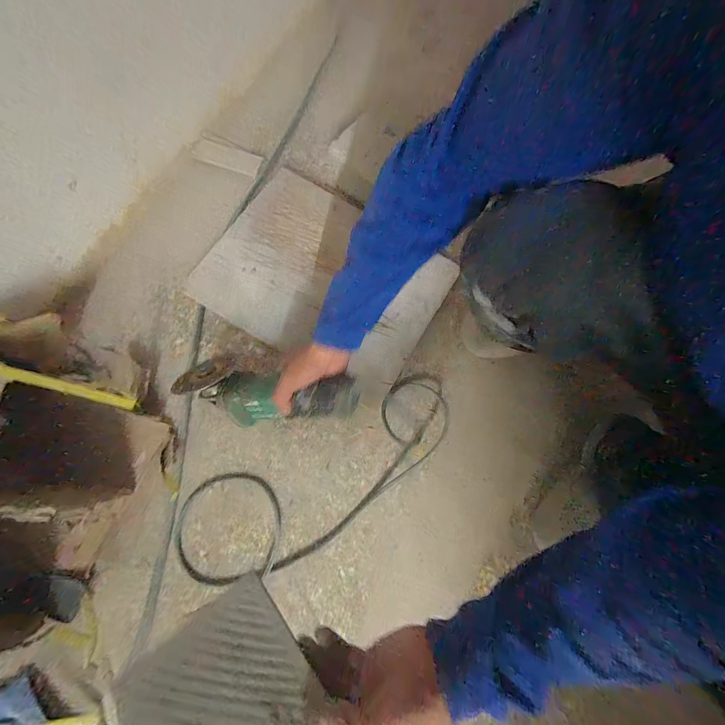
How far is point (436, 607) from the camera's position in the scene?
0.47 metres

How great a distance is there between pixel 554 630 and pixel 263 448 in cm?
42.7

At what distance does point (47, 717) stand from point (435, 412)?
2.157 feet

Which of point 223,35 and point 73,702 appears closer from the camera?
point 73,702

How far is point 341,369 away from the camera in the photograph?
0.41 m

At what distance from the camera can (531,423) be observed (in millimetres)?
538

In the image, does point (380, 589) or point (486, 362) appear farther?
point (486, 362)

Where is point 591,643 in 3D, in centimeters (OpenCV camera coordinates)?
(17.3, 21.2, 24.3)

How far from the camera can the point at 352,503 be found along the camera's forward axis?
516 mm

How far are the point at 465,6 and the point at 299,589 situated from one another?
1026 mm

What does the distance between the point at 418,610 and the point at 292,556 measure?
0.659 ft

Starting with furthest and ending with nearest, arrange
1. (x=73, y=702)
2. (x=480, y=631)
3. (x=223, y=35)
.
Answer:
(x=223, y=35) → (x=73, y=702) → (x=480, y=631)

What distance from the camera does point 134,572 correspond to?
1.572 ft

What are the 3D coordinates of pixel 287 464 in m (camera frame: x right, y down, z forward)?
(-0.123, 0.168, 0.529)

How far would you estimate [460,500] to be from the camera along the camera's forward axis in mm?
531

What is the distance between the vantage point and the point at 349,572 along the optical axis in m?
0.49

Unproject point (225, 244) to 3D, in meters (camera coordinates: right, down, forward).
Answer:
(-0.261, -0.225, 0.611)

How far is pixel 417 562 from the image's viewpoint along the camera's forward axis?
493 millimetres

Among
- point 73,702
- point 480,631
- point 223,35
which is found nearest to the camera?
point 480,631

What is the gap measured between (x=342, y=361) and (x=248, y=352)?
247 mm

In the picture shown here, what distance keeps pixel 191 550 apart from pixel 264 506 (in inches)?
4.77

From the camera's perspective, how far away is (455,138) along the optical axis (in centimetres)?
25.1
